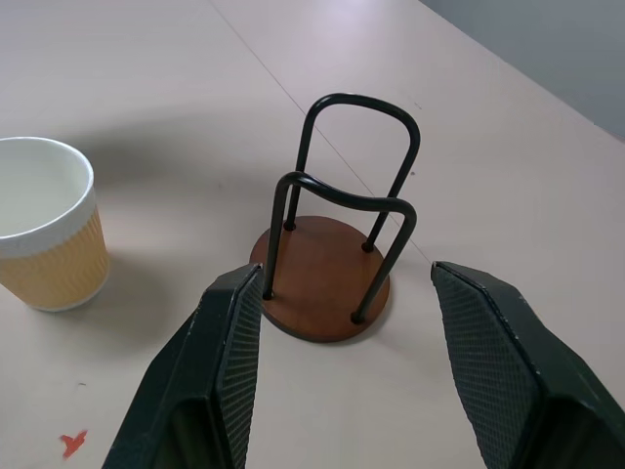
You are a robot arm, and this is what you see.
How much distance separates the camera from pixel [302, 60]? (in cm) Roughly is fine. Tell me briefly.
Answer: Estimated at 49 cm.
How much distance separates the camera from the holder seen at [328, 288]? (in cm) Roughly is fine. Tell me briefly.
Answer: Estimated at 27 cm.
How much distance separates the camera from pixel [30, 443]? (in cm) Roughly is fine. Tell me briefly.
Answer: Estimated at 19 cm.
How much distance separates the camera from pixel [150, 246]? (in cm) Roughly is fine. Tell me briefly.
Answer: Estimated at 28 cm.
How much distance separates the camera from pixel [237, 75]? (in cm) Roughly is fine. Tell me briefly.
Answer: Estimated at 44 cm.
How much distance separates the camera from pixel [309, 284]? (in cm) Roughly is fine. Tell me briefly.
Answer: Estimated at 27 cm.
